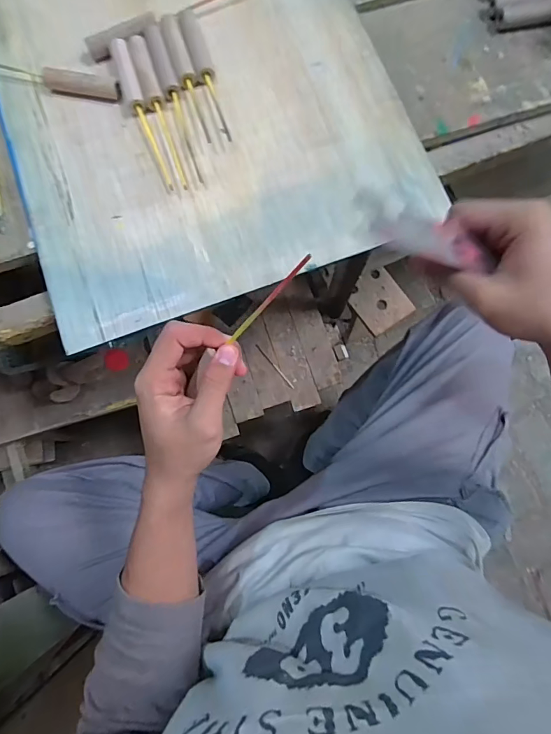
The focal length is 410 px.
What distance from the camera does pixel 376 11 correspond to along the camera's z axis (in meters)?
0.48

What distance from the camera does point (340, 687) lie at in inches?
8.87

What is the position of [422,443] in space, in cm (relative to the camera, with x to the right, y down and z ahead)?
(18.5, 9.6, 51.5)

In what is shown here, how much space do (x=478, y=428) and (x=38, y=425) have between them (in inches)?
26.36

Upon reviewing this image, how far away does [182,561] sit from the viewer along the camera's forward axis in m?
0.32

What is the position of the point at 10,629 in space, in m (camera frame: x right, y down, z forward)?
(-0.376, 0.373, 0.583)

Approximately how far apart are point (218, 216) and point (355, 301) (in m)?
0.38

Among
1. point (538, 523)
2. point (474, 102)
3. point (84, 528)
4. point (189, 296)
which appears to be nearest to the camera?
point (189, 296)

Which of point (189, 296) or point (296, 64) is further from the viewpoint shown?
point (296, 64)

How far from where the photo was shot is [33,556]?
1.766 feet

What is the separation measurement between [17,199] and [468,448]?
0.58 m

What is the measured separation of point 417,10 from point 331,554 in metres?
0.62

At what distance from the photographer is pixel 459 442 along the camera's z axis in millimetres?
510

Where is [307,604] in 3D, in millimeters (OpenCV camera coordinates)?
(24, 181, 314)

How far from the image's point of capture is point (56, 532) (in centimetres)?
54.2

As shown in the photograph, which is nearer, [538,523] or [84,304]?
[84,304]

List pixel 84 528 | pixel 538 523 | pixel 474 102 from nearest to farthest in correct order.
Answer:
pixel 474 102 < pixel 84 528 < pixel 538 523

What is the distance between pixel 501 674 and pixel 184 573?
222 millimetres

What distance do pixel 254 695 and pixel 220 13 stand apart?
0.62 meters

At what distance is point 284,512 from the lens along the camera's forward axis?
0.52 metres

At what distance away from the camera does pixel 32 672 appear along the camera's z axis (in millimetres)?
594

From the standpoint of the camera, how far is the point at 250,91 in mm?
436
